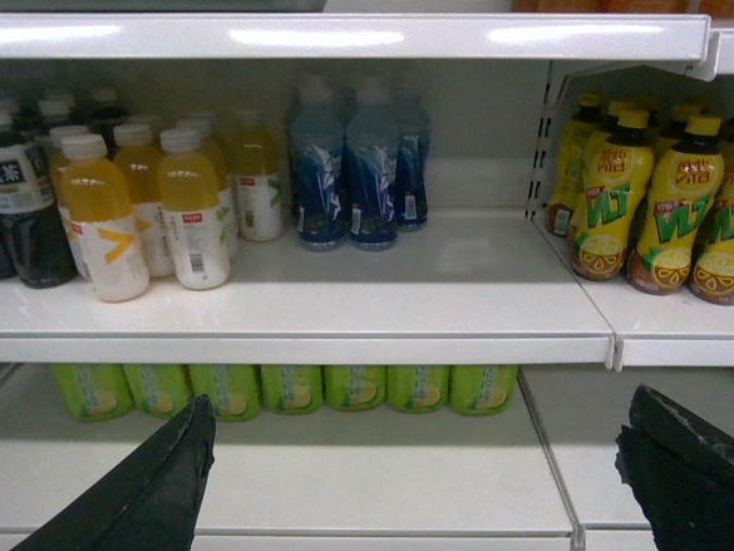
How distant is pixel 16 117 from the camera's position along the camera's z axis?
597mm

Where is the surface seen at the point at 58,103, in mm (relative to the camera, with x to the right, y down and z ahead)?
(-376, -210, 621)

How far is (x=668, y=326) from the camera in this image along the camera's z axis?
0.55 meters

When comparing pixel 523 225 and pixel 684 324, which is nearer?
pixel 684 324

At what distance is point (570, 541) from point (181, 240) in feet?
1.98

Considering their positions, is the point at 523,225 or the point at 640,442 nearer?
the point at 640,442

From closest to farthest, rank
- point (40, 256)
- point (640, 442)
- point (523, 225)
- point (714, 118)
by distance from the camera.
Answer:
point (640, 442)
point (714, 118)
point (40, 256)
point (523, 225)

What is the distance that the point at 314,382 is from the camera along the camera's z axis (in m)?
0.77

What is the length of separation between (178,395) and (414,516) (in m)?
0.39

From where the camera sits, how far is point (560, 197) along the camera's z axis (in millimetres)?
753

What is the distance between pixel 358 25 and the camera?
15.50 inches

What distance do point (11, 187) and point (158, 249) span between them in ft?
0.55

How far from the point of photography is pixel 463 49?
0.40 meters

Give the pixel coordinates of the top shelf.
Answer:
(336, 34)

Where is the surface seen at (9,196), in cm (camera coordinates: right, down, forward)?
(-40.6, -9.0, 57.6)

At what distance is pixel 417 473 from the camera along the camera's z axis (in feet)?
2.28

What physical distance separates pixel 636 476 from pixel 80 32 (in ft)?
1.53

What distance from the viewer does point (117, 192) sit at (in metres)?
0.55
